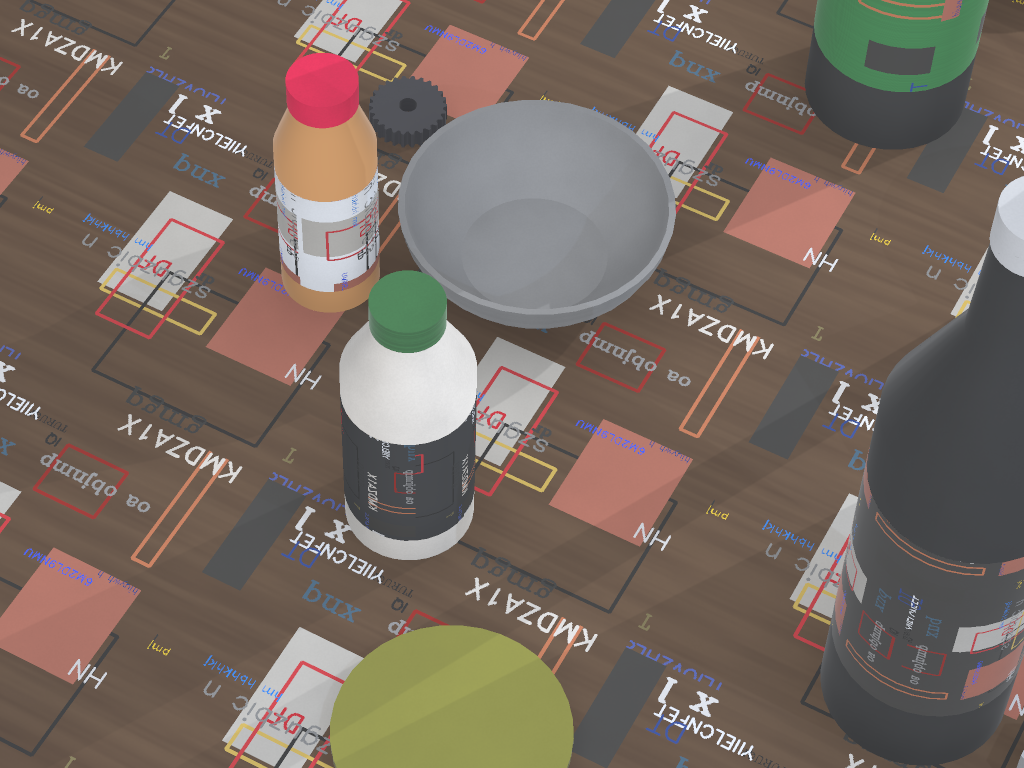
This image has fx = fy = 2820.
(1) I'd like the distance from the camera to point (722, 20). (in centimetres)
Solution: 135.7 cm
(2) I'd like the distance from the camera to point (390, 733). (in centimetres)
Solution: 112.0 cm
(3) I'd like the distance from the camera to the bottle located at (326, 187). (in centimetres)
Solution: 117.8 cm
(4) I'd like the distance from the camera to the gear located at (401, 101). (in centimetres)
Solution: 131.1 cm
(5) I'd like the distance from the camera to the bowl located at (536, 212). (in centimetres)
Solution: 127.9 cm
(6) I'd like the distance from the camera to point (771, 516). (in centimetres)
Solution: 119.0 cm
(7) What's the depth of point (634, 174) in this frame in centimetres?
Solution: 126.6 cm
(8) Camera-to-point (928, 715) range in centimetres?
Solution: 108.9 cm
